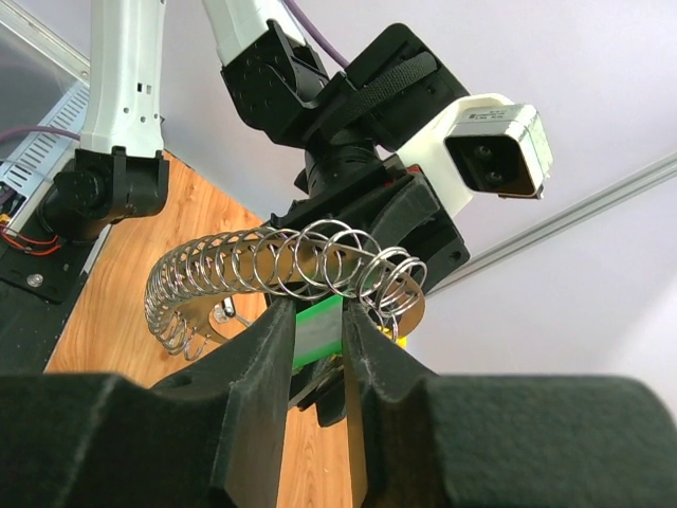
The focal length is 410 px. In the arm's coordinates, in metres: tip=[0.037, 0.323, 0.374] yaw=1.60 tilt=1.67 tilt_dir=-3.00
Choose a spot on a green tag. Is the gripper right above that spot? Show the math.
Green tag: at (318, 323)
Spot straight below the gripper: (317, 305)
Gap right in the picture: about -0.001 m
Gap up in the picture: about -0.010 m
Picture right, in the arm's axes = (cos(yaw), sin(yaw)) = (cos(1.60), sin(1.60)) = (-0.029, 1.000)
Picture up, in the arm's axes = (-sin(yaw), cos(yaw)) = (-1.000, -0.029)
Move = gap right * picture right + gap up * picture up = -0.001 * (-0.029, 1.000) + (-0.010) * (-1.000, -0.029) = (0.010, -0.001) m
New position = tip + move = (0.037, 0.323) + (0.010, -0.001) = (0.047, 0.322) m
Distance to move = sqrt(0.010^2 + (-0.001)^2) = 0.010 m
Lined up (within 0.02 m)? 0.010 < 0.02, so yes
